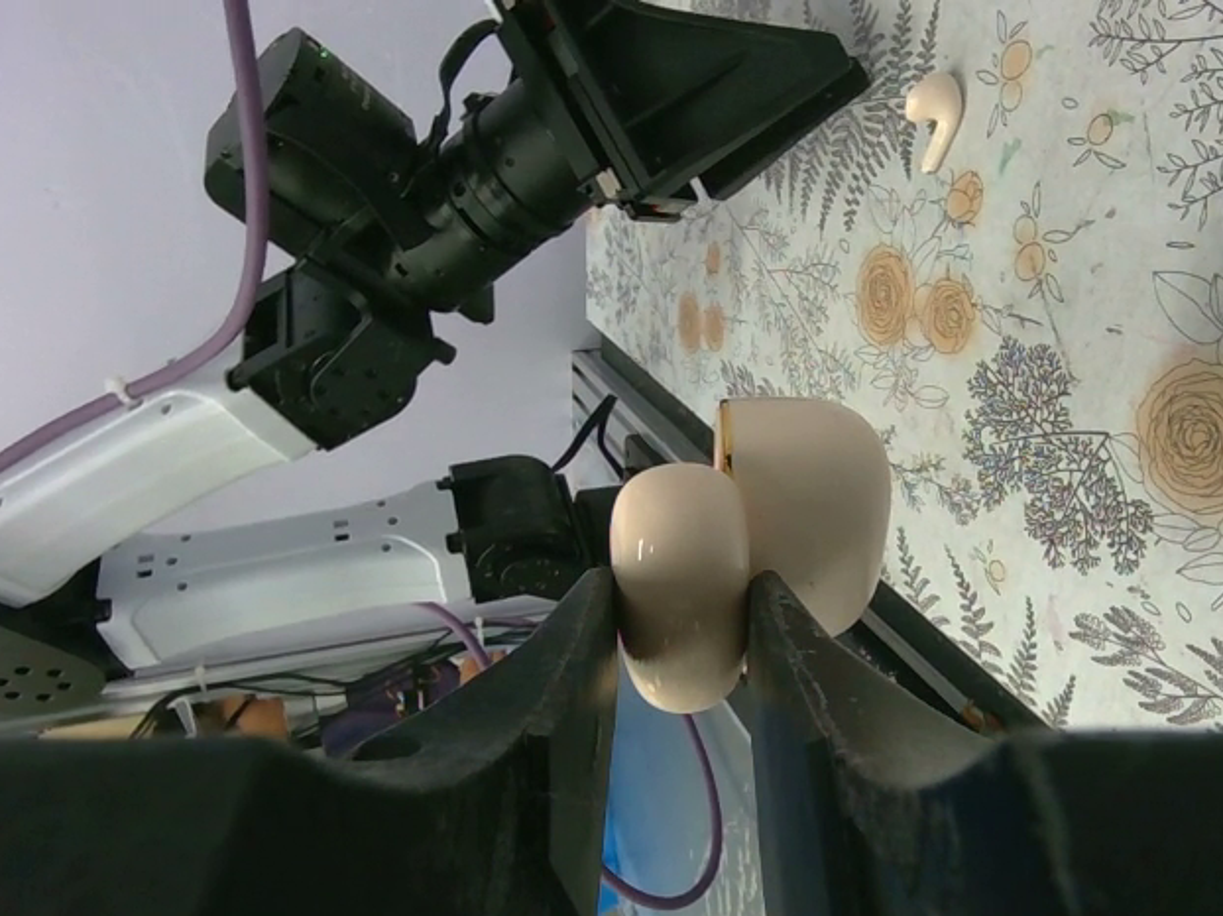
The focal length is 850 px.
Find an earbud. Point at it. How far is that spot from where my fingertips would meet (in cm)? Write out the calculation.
Where the fingertips would meet: at (683, 586), depth ≈ 14.9 cm
Earbud: at (938, 97), depth ≈ 28.4 cm
Ahead = object depth - fingertip depth = 28.4 - 14.9 = 13.5 cm
Right of the fingertips ≈ 8.5 cm
Down from the fingertips ≈ -14.7 cm
Distance = √(ahead² + right² + down²) = √(13.5² + 8.5² + (-14.7)²) = 21.7 cm
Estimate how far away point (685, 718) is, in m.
0.613
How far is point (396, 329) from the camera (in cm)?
36.0
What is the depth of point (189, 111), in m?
0.649
